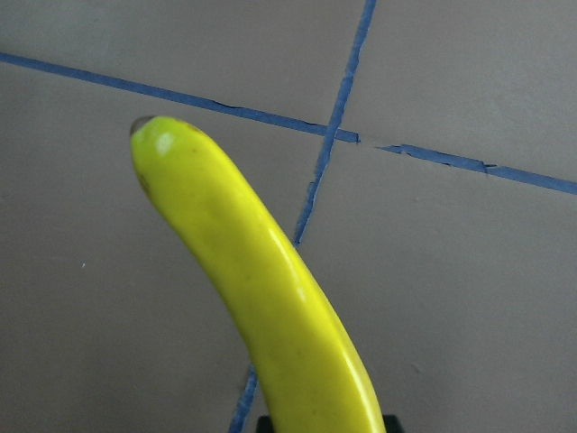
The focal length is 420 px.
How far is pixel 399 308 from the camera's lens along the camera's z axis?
0.306 meters

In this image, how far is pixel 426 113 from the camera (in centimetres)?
35.6

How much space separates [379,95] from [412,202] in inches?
4.05

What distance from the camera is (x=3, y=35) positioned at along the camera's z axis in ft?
1.407

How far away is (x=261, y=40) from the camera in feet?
1.299

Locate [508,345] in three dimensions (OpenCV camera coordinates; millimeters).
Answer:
(153, 92, 291)

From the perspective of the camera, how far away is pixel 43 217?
356 millimetres

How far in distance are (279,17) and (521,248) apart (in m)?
0.297

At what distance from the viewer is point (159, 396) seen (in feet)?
0.985

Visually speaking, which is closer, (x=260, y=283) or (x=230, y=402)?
(x=260, y=283)

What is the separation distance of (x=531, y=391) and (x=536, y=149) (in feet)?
0.607

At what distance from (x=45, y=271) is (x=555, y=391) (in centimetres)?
39.0

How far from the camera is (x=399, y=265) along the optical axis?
1.037 feet

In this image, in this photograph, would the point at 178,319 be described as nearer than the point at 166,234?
Yes

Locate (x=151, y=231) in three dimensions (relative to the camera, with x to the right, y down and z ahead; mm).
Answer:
(-114, 13, 343)

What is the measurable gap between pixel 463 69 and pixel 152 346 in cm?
34.6

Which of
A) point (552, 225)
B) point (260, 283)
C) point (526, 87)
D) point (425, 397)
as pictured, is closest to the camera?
point (260, 283)

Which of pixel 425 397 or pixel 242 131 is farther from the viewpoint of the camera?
pixel 242 131

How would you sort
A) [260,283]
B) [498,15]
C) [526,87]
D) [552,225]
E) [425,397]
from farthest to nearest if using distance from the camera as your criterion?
[498,15] > [526,87] > [552,225] > [425,397] > [260,283]

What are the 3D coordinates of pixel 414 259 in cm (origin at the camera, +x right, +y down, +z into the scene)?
(9.5, 3.4, 31.7)

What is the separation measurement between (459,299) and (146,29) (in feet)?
1.241

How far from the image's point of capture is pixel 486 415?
10.98 inches

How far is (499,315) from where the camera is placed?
298mm
